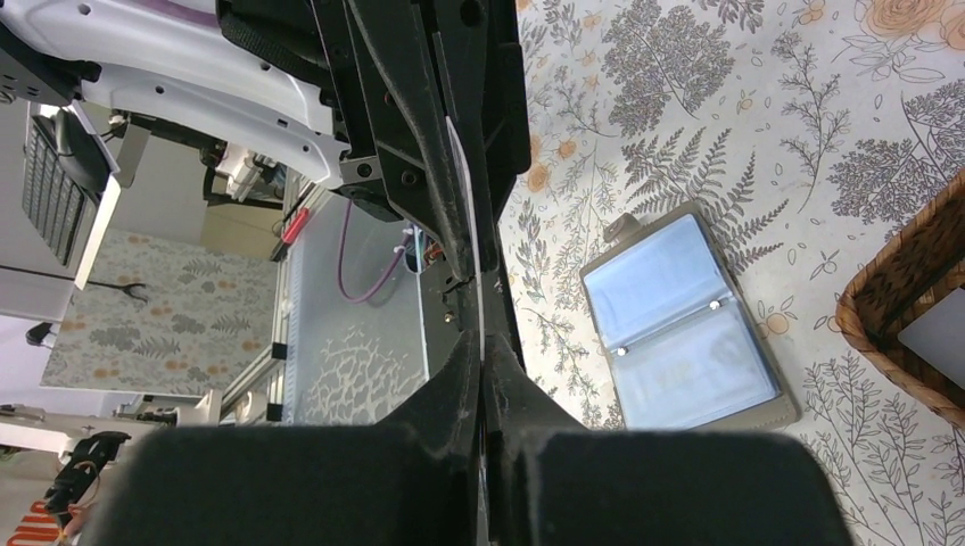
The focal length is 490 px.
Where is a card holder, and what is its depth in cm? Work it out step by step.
Location: (698, 380)
Edge pixels: (610, 364), (743, 302)
Apparent span = sqrt((743 - 610)**2 + (364 - 302)**2) = 147 px
True span ~ 9.8 cm
Distance = focal length * true span / apparent span = 490 * 9.8 / 147 = 32.7 cm
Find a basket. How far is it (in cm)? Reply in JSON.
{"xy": [913, 273], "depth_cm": 22.0}
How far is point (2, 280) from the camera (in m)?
1.737
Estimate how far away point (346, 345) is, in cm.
68.5
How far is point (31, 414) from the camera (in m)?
0.948
